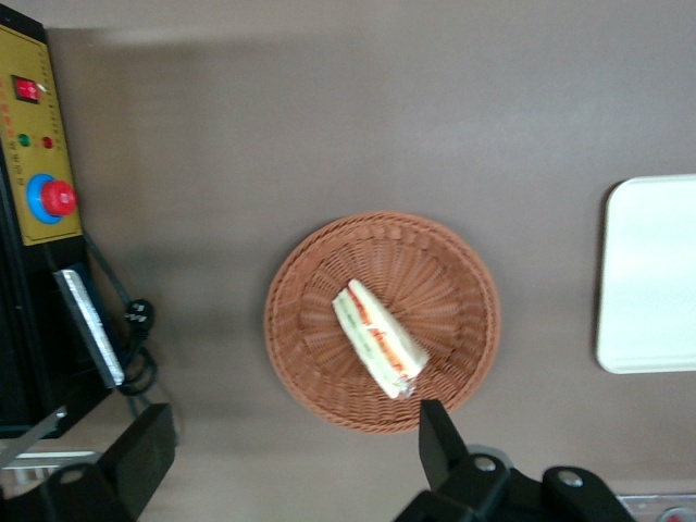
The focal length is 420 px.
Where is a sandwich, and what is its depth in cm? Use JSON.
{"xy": [376, 339], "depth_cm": 49.3}
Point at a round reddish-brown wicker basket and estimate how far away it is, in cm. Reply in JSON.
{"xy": [306, 359], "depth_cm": 57.7}
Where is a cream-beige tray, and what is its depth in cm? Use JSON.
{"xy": [653, 273], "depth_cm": 56.0}
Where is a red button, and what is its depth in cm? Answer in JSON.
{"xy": [59, 198], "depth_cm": 49.7}
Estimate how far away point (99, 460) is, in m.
0.11
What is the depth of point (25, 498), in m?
0.10
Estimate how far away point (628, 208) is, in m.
0.54
